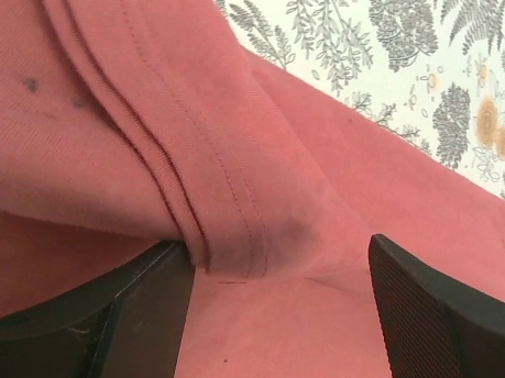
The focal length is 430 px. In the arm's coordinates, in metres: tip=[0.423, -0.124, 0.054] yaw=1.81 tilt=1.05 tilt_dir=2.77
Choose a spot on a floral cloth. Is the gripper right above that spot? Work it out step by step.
Floral cloth: pixel (427, 24)
Spot straight below the gripper: (267, 240)
Error right in the picture ~ 0.159 m
Error up in the picture ~ 0.112 m
Picture right, in the arm's axes = (cos(yaw), sin(yaw)) = (cos(1.81), sin(1.81)) = (-0.237, 0.972)
Picture up, in the arm's axes = (-sin(yaw), cos(yaw)) = (-0.972, -0.237)
Move = error right * picture right + error up * picture up = 0.159 * (-0.237, 0.972) + 0.112 * (-0.972, -0.237) = (-0.147, 0.128) m
Target = tip + move = (0.423, -0.124) + (-0.147, 0.128) = (0.276, 0.004) m
Distance to move = sqrt((-0.147)**2 + 0.128**2) = 0.195 m
Lined up (within 0.02 m)? 0.195 >= 0.02, so no
